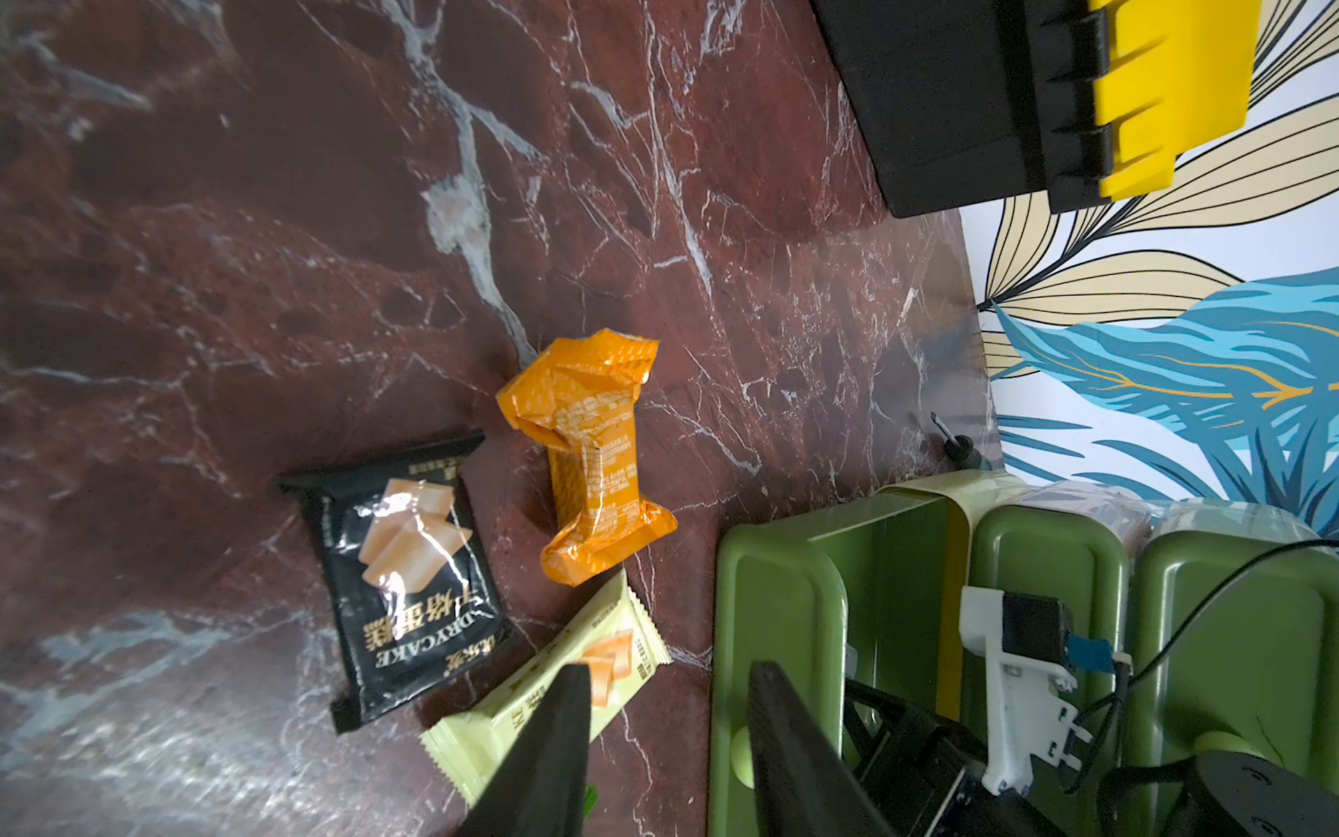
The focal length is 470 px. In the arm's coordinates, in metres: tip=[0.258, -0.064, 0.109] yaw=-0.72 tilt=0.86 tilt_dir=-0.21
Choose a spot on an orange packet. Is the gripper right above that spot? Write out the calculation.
Orange packet: pixel (569, 402)
Going straight down, the gripper lands at: (486, 565)
Error right in the image ~ 0.028 m
Error up in the image ~ 0.050 m
Image right, in the arm's axes = (cos(yaw), sin(yaw)) = (cos(-0.72), sin(-0.72)) = (0.752, -0.659)
Image up, in the arm's axes = (-sin(yaw), cos(yaw)) = (0.659, 0.752)
Move = error right * image right + error up * image up = 0.028 * (0.752, -0.659) + 0.050 * (0.659, 0.752) = (0.054, 0.019) m
Goal = tip + move = (0.258, -0.064) + (0.054, 0.019) = (0.312, -0.045) m
Length of the move = sqrt(0.054**2 + 0.019**2) = 0.057 m
Lined up (within 0.02 m)? 0.057 >= 0.02, so no
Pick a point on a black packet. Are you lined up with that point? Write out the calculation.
Black packet: pixel (420, 620)
Going straight down, the gripper lands at: (486, 565)
Error right in the image ~ -0.020 m
Error up in the image ~ -0.011 m
Image right, in the arm's axes = (cos(yaw), sin(yaw)) = (cos(-0.72), sin(-0.72)) = (0.752, -0.659)
Image up, in the arm's axes = (-sin(yaw), cos(yaw)) = (0.659, 0.752)
Move = error right * image right + error up * image up = -0.020 * (0.752, -0.659) + (-0.011) * (0.659, 0.752) = (-0.022, 0.005) m
Goal = tip + move = (0.258, -0.064) + (-0.022, 0.005) = (0.236, -0.059) m
Length of the move = sqrt((-0.022)**2 + 0.005**2) = 0.023 m
Lined up (within 0.02 m)? 0.023 >= 0.02, so no
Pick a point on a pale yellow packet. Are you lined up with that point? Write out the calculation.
Pale yellow packet: pixel (467, 742)
Going straight down, the gripper lands at: (486, 565)
Error right in the image ~ -0.007 m
Error up in the image ~ -0.056 m
Image right, in the arm's axes = (cos(yaw), sin(yaw)) = (cos(-0.72), sin(-0.72)) = (0.752, -0.659)
Image up, in the arm's axes = (-sin(yaw), cos(yaw)) = (0.659, 0.752)
Move = error right * image right + error up * image up = -0.007 * (0.752, -0.659) + (-0.056) * (0.659, 0.752) = (-0.042, -0.037) m
Goal = tip + move = (0.258, -0.064) + (-0.042, -0.037) = (0.216, -0.101) m
Length of the move = sqrt((-0.042)**2 + (-0.037)**2) = 0.056 m
Lined up (within 0.02 m)? 0.056 >= 0.02, so no
